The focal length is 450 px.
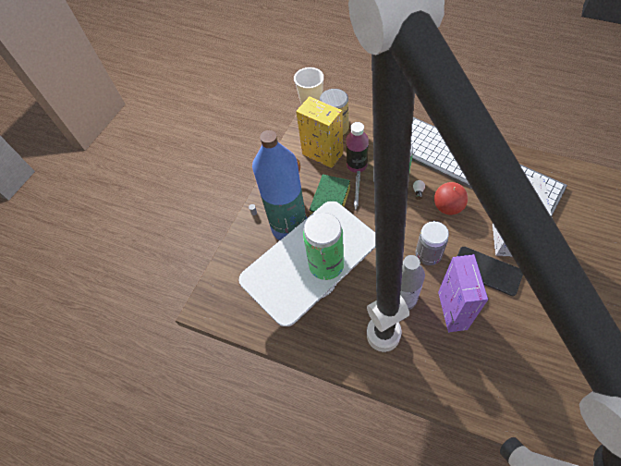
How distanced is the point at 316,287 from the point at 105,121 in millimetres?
2176

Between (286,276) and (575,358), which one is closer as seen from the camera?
(575,358)

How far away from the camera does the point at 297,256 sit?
933mm

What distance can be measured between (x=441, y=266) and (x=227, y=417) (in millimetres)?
1157

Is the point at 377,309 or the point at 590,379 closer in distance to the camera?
the point at 590,379

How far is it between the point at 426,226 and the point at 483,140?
621 millimetres

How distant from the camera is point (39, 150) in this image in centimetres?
254.9

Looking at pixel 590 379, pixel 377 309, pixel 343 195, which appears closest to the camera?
pixel 590 379

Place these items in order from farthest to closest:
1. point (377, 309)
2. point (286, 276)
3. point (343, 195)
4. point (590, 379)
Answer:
1. point (343, 195)
2. point (286, 276)
3. point (377, 309)
4. point (590, 379)

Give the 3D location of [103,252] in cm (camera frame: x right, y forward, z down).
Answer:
(-97.0, 217.6, 9.3)

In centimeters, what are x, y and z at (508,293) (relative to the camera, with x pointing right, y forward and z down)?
(43.1, 94.1, 13.2)

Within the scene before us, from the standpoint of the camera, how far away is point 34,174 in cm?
246.2

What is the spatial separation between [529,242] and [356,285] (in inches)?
26.52

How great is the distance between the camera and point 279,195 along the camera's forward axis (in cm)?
90.0

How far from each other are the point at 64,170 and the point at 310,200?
1881mm

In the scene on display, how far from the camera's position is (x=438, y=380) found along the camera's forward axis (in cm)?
87.0

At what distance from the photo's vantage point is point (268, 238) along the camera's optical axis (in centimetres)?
107.1

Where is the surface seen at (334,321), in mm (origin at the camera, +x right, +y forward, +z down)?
(51, 952, 188)

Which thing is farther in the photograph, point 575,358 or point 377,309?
point 377,309

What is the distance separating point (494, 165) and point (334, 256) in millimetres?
506

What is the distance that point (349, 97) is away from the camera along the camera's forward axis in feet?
8.493

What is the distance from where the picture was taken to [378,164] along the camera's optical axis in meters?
0.485

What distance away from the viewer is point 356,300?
97.1 centimetres
